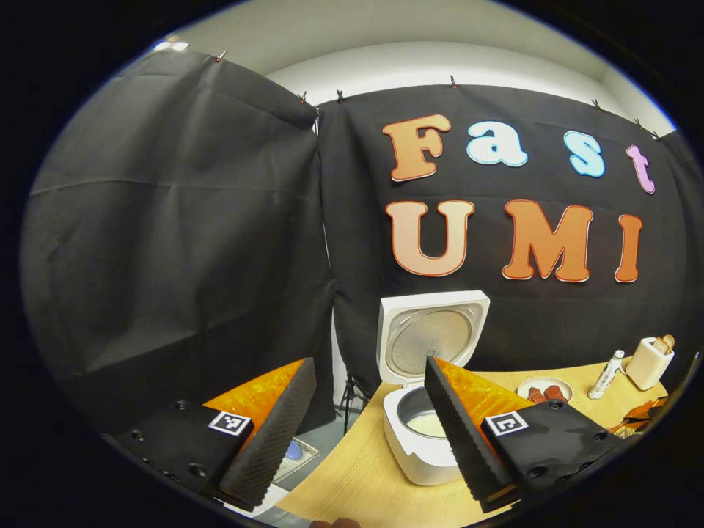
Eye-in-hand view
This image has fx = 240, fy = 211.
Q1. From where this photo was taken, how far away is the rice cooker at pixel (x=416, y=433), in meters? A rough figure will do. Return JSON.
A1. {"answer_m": 0.32}

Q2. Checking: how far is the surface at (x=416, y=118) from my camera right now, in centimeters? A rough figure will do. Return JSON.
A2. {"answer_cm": 80}

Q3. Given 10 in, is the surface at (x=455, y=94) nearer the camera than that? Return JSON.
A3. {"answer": false}

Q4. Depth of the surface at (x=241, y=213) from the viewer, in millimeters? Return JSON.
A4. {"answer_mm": 617}

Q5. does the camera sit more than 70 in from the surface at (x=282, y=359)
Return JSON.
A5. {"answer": false}

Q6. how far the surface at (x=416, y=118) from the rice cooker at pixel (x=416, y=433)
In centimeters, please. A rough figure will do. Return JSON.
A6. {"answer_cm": 119}

